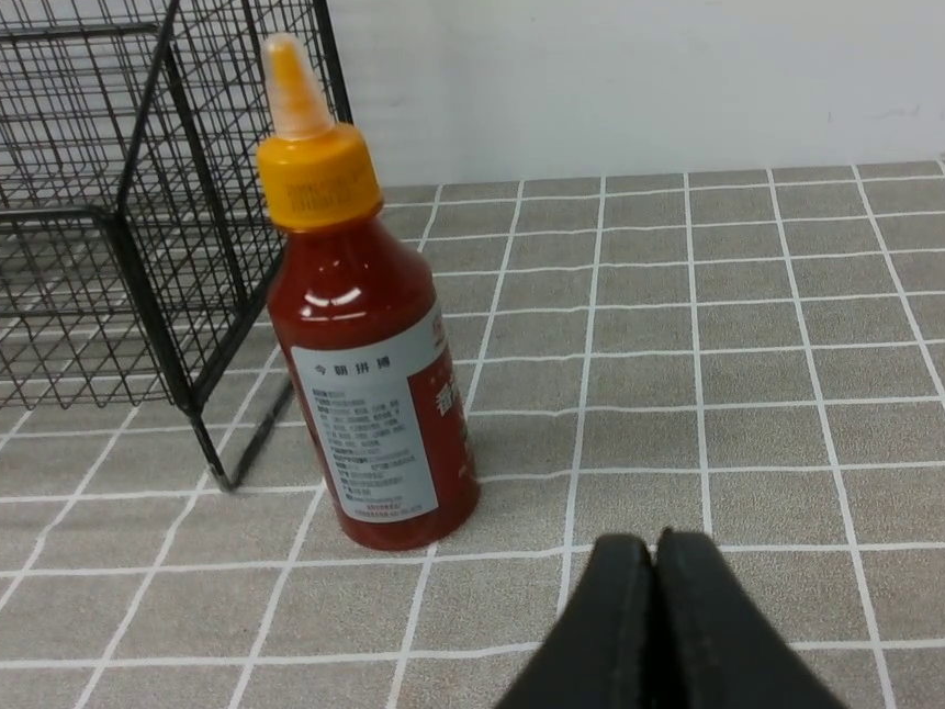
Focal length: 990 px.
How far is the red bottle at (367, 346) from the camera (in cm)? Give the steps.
Actual size ≈ 17.4 cm
Edges: (265, 44), (434, 541)
Size in pixels = √((434 - 265)² + (541 - 44)²) = 525 px
Depth = focal length × actual size / size in pixels = 990 × 17.4 / 525 = 32.8 cm
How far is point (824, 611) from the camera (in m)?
0.32
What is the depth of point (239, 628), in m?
0.33
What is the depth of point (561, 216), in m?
0.56
